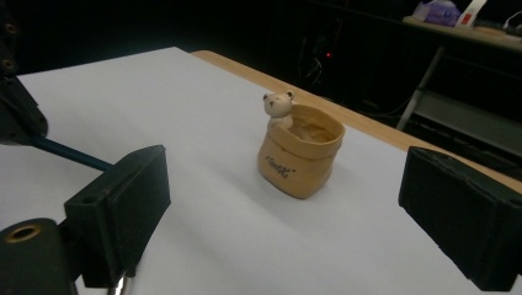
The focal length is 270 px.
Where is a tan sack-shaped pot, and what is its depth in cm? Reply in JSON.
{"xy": [299, 148], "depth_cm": 25.1}
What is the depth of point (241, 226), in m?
0.26
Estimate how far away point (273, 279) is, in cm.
21.7
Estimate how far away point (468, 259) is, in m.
0.07
